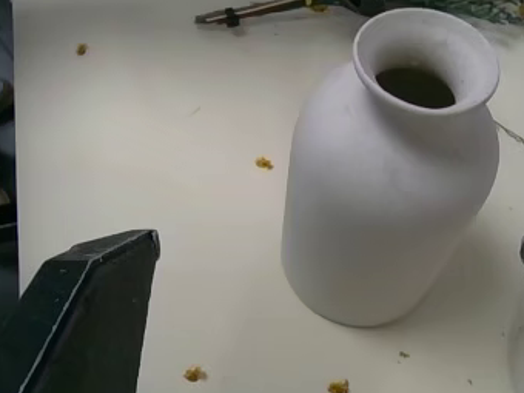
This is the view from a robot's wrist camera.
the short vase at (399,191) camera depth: 20 centimetres
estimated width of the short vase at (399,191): 7 centimetres
